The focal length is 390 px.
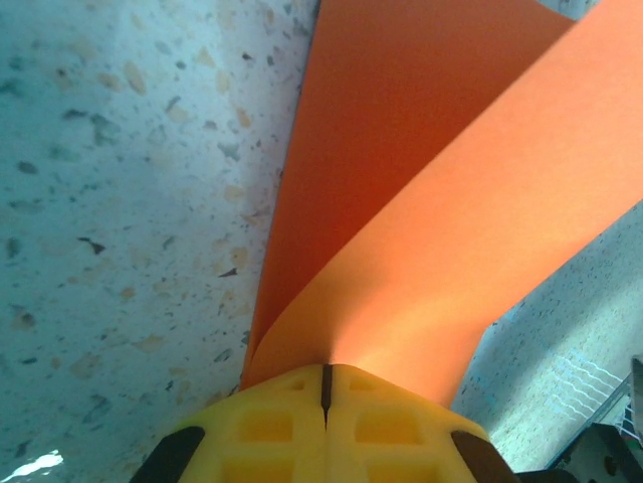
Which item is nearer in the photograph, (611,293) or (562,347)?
(562,347)

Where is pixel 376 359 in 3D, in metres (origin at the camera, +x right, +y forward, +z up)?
(0.014, 0.102, -0.031)

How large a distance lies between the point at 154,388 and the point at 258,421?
19 millimetres

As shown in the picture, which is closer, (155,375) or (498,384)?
(155,375)

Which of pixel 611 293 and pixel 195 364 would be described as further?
pixel 611 293

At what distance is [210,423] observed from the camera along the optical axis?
6.3 cm

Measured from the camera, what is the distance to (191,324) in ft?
0.216

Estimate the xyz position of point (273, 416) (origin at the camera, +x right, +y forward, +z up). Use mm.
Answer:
(-8, 69, -31)

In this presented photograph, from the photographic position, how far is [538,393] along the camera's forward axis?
23.5 centimetres

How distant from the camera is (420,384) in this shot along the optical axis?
0.125m

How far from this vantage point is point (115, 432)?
6.5 centimetres

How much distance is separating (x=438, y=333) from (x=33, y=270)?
9.8 cm

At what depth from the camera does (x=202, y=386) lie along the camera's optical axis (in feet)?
0.238

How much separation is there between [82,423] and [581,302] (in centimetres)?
24.1

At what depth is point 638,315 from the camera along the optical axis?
1.183ft

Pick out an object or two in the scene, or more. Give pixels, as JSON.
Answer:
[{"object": "sheet", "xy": [432, 231]}]

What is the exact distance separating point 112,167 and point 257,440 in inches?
2.02

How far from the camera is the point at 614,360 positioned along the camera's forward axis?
0.375 m
